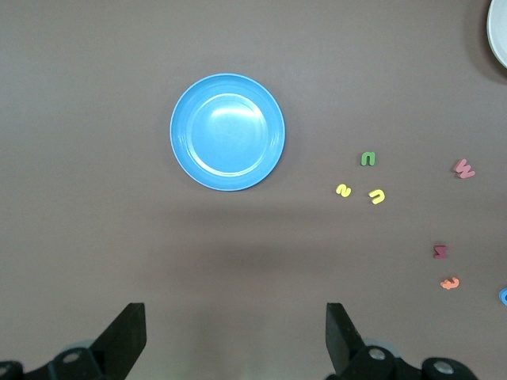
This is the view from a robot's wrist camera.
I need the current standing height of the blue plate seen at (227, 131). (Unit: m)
0.019 m
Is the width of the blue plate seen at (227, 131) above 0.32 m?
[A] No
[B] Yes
A
